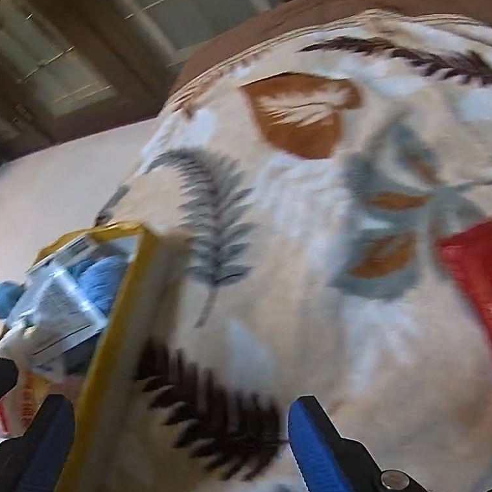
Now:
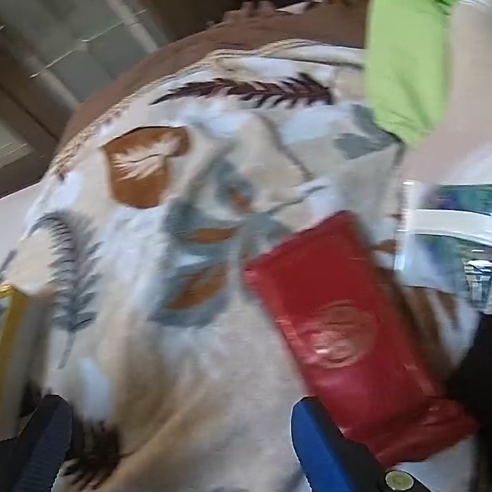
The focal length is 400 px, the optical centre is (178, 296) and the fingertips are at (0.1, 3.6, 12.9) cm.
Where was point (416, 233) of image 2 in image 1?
out of view
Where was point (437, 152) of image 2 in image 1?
out of view
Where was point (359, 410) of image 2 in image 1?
out of view
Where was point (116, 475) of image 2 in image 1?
[278, 464]
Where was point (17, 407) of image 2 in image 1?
[134, 367]
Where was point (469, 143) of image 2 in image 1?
out of view
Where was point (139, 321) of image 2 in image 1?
[318, 285]
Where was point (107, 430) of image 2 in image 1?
[262, 409]
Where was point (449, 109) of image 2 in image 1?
out of view
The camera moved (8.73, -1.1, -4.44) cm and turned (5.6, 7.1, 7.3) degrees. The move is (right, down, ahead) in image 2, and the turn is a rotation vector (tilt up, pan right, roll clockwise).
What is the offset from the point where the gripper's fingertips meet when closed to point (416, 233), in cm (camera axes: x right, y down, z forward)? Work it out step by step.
Same point in image 1: out of view, so can't triangulate
Depth ≈ 20.5 cm
Right of the camera ≈ 14.1 cm
Down from the camera ≈ -3.8 cm
From the fingertips = (right, down, depth) - fingertips = (14.1, -3.8, 20.5) - (0.1, 3.6, 12.9) = (14.0, -7.4, 7.6) cm
Between the fingers? no
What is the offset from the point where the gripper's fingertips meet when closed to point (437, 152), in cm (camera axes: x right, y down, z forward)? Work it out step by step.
Same point in image 1: out of view, so can't triangulate
Depth ≈ 20.4 cm
Right of the camera ≈ 16.6 cm
Down from the camera ≈ -9.2 cm
From the fingertips = (right, down, depth) - fingertips = (16.6, -9.2, 20.4) - (0.1, 3.6, 12.9) = (16.5, -12.8, 7.5) cm
Between the fingers? no
